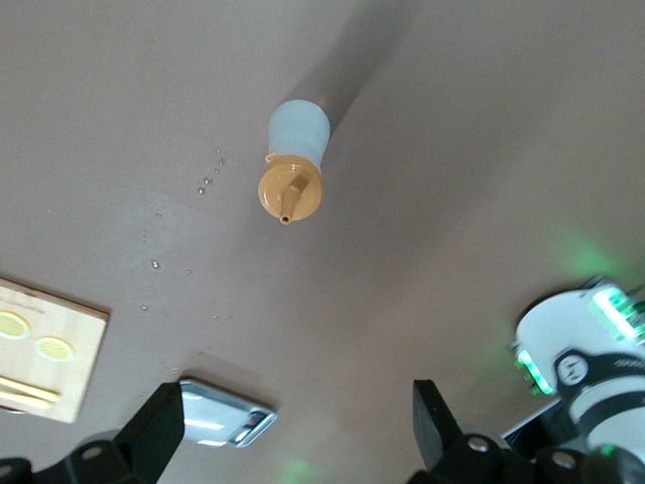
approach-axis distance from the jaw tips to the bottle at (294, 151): 18 cm
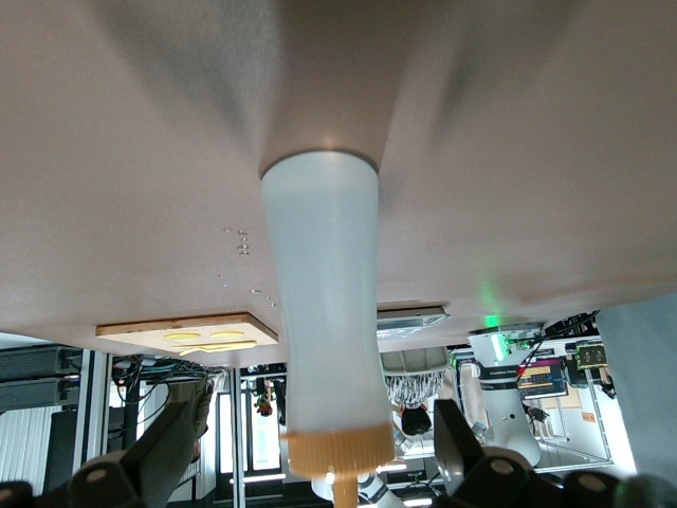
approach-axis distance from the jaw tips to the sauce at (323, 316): 4 cm
